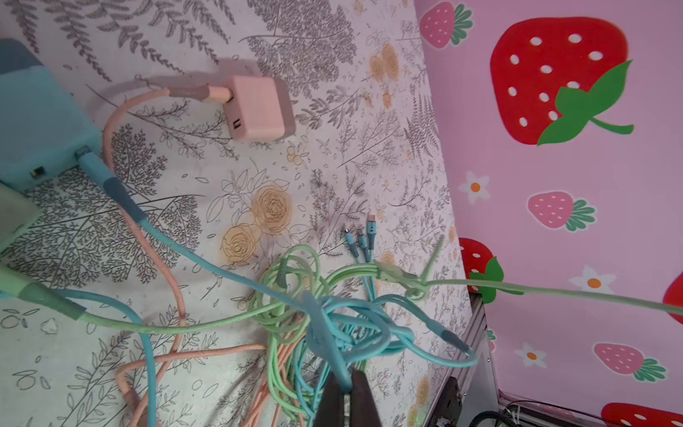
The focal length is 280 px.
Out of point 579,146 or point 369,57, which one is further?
point 579,146

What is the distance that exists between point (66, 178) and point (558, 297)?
675 millimetres

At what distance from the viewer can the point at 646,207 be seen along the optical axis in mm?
391

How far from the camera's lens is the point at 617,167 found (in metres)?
0.40

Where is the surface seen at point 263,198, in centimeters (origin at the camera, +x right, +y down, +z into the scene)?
(-6.4, -1.1, 23.2)

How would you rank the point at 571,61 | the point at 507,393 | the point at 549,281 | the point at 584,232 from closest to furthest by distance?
the point at 571,61
the point at 584,232
the point at 549,281
the point at 507,393

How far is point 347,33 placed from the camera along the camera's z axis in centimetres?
32.5

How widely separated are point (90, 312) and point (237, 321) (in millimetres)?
85

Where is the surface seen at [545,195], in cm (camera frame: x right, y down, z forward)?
(34.7, -2.8, 46.6)

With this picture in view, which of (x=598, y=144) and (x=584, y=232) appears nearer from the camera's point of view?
(x=598, y=144)

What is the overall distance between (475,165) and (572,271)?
0.795ft

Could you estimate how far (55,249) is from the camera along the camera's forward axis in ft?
0.47

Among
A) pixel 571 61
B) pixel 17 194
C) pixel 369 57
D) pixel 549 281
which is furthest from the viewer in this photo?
pixel 549 281

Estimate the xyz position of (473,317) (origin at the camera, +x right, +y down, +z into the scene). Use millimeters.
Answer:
(274, 203, 565)

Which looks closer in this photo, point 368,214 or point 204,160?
point 204,160

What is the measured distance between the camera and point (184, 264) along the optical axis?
18.6 cm

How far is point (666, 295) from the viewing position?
1.337ft

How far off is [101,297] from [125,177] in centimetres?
6.4

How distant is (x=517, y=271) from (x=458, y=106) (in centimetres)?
32.0

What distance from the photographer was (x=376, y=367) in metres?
0.33

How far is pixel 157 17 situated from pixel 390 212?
0.923 feet

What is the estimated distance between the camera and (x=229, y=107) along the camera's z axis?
206mm

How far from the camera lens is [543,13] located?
396mm
